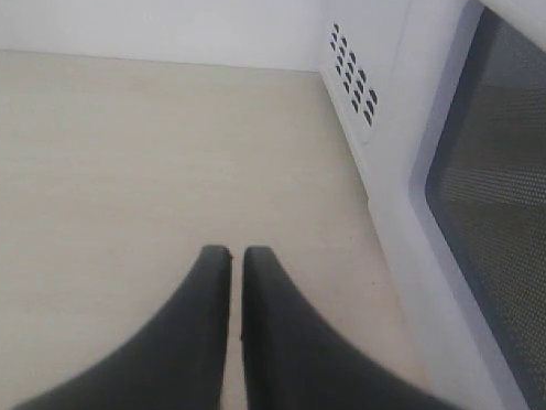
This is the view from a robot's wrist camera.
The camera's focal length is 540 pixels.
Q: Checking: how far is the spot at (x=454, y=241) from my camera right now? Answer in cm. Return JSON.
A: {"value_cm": 32}
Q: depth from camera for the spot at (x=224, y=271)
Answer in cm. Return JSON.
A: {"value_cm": 10}
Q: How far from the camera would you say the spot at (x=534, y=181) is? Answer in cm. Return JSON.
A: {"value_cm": 25}
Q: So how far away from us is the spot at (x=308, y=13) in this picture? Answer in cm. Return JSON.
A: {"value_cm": 62}
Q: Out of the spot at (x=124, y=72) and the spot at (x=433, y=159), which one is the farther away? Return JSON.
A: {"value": "spot at (x=124, y=72)"}
